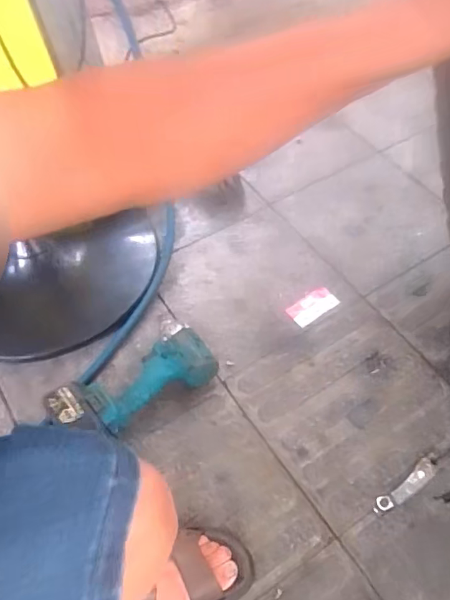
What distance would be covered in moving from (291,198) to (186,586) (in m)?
0.74

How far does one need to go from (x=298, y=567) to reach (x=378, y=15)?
23.22 inches

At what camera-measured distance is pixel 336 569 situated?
56.2 centimetres

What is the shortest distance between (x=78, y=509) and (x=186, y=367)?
20.93 inches

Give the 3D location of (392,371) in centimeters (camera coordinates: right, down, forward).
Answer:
(27.1, 11.6, 72.0)

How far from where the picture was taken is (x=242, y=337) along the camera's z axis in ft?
2.69

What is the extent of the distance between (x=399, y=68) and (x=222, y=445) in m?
0.54

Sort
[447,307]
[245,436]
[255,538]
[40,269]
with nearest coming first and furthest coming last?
[255,538], [245,436], [447,307], [40,269]

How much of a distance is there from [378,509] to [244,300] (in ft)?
1.41

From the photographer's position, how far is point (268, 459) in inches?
26.17

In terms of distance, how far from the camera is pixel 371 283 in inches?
33.27

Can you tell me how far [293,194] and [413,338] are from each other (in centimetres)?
40.4

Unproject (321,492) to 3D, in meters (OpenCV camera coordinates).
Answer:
(0.139, 0.276, 0.627)

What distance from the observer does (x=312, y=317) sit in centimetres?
81.6

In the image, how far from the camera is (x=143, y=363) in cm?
75.5

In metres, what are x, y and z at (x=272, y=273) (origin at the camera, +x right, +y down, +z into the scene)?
(0.093, -0.044, 0.888)

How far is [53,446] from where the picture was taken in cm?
21.6

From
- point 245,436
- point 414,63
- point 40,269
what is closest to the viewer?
point 414,63

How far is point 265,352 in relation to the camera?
790 millimetres

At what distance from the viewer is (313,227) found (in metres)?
0.94

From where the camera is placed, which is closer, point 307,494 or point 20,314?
point 307,494

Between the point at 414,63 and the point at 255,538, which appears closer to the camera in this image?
the point at 414,63

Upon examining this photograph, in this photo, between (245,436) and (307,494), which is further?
(245,436)
